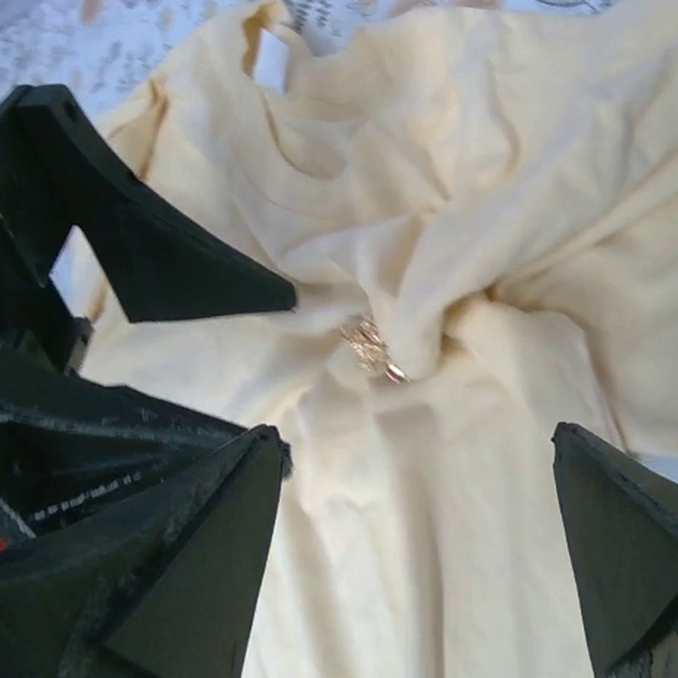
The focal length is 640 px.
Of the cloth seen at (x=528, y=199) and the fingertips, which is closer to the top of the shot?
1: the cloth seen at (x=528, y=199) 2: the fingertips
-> 1
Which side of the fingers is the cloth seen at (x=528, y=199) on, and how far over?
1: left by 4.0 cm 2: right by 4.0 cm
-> 2
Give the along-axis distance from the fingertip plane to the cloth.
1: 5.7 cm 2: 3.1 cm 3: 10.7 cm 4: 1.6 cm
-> 3
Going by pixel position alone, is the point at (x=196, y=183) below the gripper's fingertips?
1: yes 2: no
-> 2
